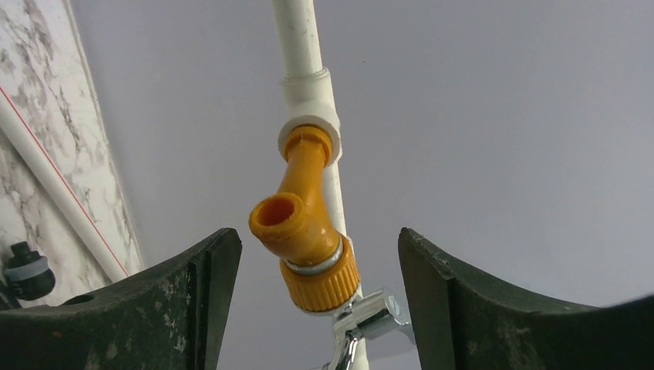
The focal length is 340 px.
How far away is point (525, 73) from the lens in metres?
0.612

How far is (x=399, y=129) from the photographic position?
0.633 meters

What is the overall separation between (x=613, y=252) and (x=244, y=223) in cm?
76.4

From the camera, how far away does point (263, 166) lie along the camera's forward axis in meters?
0.640

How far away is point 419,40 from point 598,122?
37.9 cm

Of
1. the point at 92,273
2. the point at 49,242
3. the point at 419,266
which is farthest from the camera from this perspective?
the point at 92,273

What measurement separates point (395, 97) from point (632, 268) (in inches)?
24.47

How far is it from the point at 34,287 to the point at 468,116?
2.285ft

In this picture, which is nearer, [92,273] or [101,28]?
[92,273]

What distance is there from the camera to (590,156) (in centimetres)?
64.3

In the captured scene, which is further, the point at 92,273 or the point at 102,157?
the point at 102,157

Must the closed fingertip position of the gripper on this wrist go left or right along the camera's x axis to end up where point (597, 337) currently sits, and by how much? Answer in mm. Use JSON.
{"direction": "right", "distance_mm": 39}

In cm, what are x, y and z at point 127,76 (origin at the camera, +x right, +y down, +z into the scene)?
(-36.6, -20.1, 60.3)

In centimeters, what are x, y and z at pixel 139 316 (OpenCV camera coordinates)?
(-4.0, 2.8, 7.1)

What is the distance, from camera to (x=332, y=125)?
0.637 feet

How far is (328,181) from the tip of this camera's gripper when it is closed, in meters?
0.100

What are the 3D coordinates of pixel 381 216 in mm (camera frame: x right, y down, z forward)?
(105, 60, 668)

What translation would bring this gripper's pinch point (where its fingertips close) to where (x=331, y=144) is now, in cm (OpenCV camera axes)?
(0.7, -4.4, 4.7)

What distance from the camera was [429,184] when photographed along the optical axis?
65.6 centimetres

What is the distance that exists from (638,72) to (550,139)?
18.8cm

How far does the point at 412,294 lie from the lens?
0.120m

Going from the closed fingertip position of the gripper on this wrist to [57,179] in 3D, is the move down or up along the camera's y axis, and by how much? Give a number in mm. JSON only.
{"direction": "up", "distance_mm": 28}

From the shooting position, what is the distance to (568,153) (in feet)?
2.109

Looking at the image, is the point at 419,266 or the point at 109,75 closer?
the point at 419,266

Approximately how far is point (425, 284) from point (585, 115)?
71.4 cm

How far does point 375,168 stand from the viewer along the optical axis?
0.648 metres

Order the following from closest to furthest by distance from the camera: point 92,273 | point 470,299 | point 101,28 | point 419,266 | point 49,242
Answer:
point 470,299 → point 419,266 → point 49,242 → point 92,273 → point 101,28
